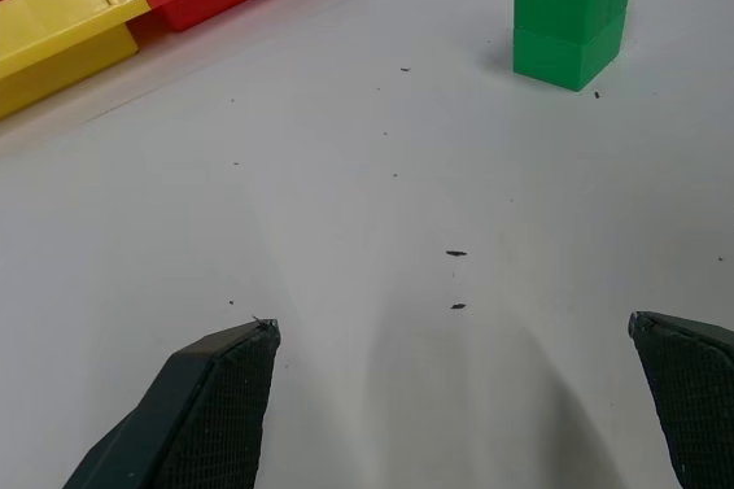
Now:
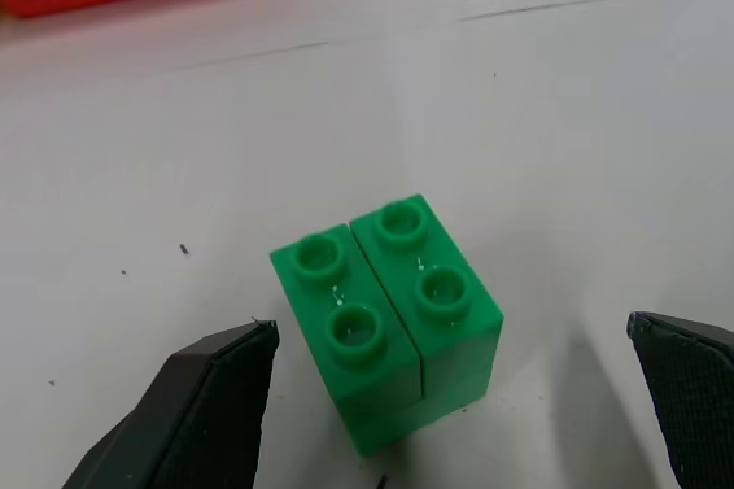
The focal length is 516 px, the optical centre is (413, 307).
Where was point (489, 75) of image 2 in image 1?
out of view
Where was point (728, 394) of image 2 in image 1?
on the gripper
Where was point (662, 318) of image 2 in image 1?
on the gripper
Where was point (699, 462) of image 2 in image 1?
on the gripper
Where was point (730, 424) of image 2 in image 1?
on the gripper
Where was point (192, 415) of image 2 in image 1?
on the gripper
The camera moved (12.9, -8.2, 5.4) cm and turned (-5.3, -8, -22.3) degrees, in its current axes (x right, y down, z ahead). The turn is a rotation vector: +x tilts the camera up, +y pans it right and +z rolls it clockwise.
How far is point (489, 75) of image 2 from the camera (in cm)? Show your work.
In image 1: out of view, so can't triangulate
Depth: about 19.8 cm
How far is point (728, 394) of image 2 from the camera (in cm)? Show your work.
In image 1: it moves with the camera, so can't triangulate
Depth: about 7.0 cm
